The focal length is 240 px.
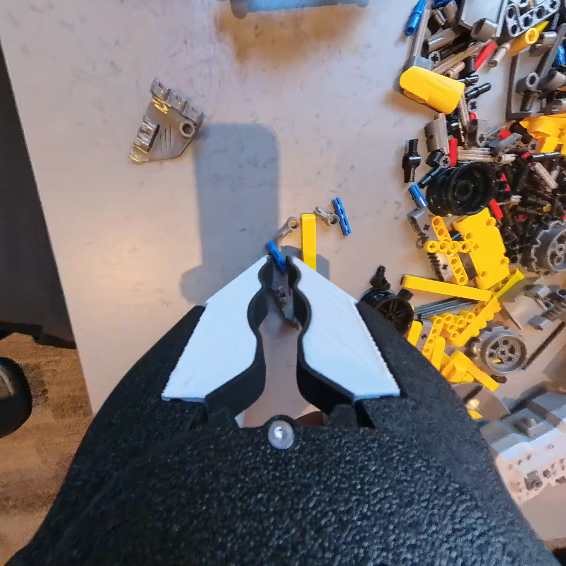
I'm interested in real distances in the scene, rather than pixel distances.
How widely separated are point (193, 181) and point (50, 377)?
1.11 meters

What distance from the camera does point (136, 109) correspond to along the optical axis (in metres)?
0.12

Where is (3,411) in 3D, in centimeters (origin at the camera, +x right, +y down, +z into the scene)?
(-23.1, 10.6, 19.6)

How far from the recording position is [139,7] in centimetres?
11.5

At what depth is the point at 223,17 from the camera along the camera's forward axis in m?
0.12

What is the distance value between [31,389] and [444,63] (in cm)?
130.8

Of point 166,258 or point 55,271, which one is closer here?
point 166,258

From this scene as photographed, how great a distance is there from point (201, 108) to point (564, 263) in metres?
0.27

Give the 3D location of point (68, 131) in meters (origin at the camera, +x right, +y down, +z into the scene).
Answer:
(-0.112, -0.079, 0.123)

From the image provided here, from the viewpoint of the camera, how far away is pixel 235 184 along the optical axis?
141 millimetres

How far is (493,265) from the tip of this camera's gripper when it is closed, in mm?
151

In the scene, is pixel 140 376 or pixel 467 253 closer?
pixel 140 376

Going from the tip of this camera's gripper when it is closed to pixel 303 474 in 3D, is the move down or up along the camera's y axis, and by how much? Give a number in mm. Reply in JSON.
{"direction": "down", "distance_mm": 51}

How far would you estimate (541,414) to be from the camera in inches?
7.84

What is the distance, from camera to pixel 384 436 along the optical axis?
5.2 cm

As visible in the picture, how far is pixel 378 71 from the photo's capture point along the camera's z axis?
0.14 metres

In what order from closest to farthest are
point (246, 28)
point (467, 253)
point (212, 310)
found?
point (212, 310)
point (246, 28)
point (467, 253)

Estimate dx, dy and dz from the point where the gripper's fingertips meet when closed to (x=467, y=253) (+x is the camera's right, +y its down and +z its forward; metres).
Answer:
(0.128, -0.006, 0.012)

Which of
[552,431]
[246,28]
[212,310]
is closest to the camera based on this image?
[212,310]

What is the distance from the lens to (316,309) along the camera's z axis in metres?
0.09

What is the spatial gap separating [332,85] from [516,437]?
0.29 metres

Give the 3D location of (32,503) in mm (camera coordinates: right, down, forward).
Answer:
(-1012, 888, 959)

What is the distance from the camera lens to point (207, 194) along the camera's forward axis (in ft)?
0.46

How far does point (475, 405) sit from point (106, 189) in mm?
307

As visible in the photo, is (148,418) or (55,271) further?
(55,271)

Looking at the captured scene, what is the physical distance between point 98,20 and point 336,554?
209mm

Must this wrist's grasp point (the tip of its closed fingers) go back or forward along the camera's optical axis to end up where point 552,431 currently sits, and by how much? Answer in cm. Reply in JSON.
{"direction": "forward", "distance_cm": 3.4}
